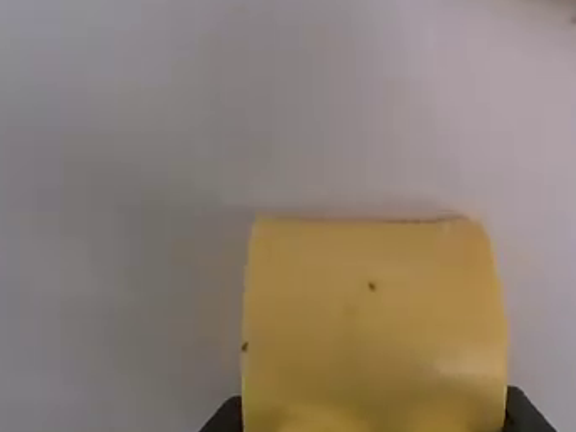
(1) I'd like the distance from the camera to the surface at (382, 216).
Options: 91 millimetres | 165 millimetres
Solution: 91 millimetres
(2) What is the distance between the surface at (4, 9) and the surface at (382, 216), measured point to point?
Options: 112 millimetres | 54 millimetres
Solution: 54 millimetres
(3) distance camera the surface at (254, 103)
Options: 34 millimetres | 54 millimetres | 22 millimetres | 87 millimetres
Solution: 87 millimetres
(4) distance camera the surface at (4, 9)
Options: 182 millimetres | 866 millimetres | 83 millimetres | 397 millimetres
Solution: 83 millimetres
(5) What depth would a depth sensor at the camera report for the surface at (204, 209)?
Options: 193 millimetres | 91 millimetres | 43 millimetres | 410 millimetres
Solution: 91 millimetres
